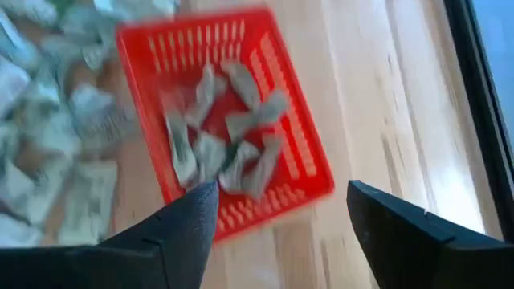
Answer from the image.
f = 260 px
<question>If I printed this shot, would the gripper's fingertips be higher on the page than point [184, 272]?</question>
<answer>Yes.</answer>
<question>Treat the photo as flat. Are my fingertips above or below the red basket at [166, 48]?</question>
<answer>In the photo, the fingertips are below the red basket at [166, 48].</answer>
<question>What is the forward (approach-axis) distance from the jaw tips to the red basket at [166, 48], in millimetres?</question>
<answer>116 millimetres more.</answer>
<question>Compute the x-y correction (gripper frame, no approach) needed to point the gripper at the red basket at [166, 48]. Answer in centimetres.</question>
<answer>Shift 8 centimetres left and 6 centimetres up.</answer>
